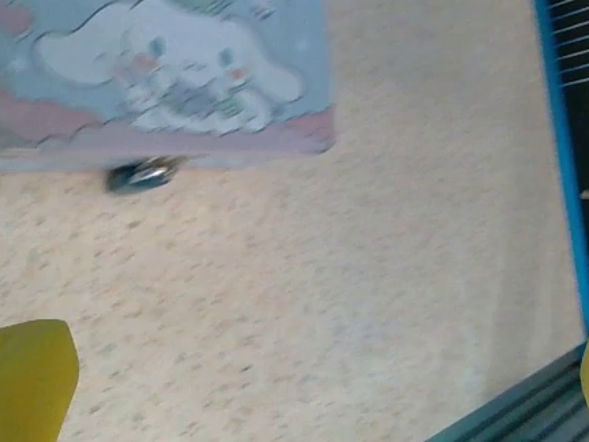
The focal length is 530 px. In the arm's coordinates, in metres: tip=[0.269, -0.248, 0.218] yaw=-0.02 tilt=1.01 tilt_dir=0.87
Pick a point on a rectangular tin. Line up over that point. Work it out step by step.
Rectangular tin: at (131, 33)
Spot straight below the gripper: (9, 309)
Offset right in the image ≈ 0.011 m
Offset up in the image ≈ 0.112 m
Image right, in the arm's axes = (cos(yaw), sin(yaw)) = (cos(-0.02), sin(-0.02)) = (1.000, -0.020)
Image up, in the arm's axes = (-sin(yaw), cos(yaw)) = (0.020, 1.000)
Move = offset right × image right + offset up × image up = 0.011 × (1.000, -0.020) + 0.112 × (0.020, 1.000) = (0.013, 0.112) m
Target = tip + move = (0.269, -0.248) + (0.013, 0.112) = (0.282, -0.136) m
Distance to move = √(0.013² + 0.112²) = 0.113 m
Lined up already (within 0.02 m)? 0.113 ≥ 0.02, so no
